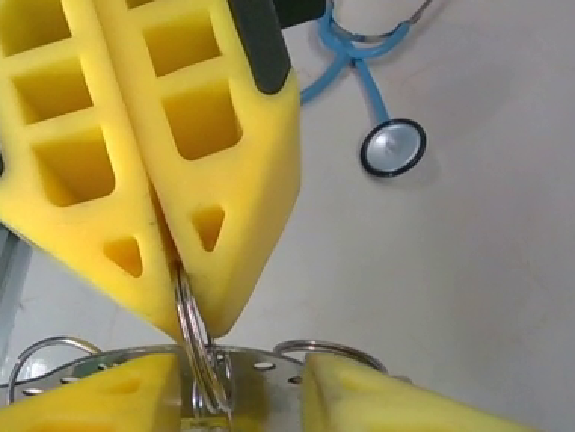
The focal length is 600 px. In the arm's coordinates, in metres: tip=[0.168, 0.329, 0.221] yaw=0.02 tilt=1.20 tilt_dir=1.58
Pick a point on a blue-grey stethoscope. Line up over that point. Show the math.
Blue-grey stethoscope: at (394, 148)
Where the gripper would land: (237, 429)
Offset right in the image ~ 0.112 m
Offset up in the image ~ 0.242 m
Image right, in the arm's axes = (cos(yaw), sin(yaw)) = (cos(0.02), sin(0.02)) = (1.000, 0.020)
Image up, in the arm's axes = (-sin(yaw), cos(yaw)) = (-0.020, 1.000)
Move = offset right * image right + offset up * image up = 0.112 * (1.000, 0.020) + 0.242 * (-0.020, 1.000) = (0.107, 0.244) m
Target = tip + move = (0.168, 0.329) + (0.107, 0.244) = (0.275, 0.573) m
Distance to move = sqrt(0.107**2 + 0.244**2) = 0.266 m
Lined up already (within 0.02 m)? 0.266 >= 0.02, so no
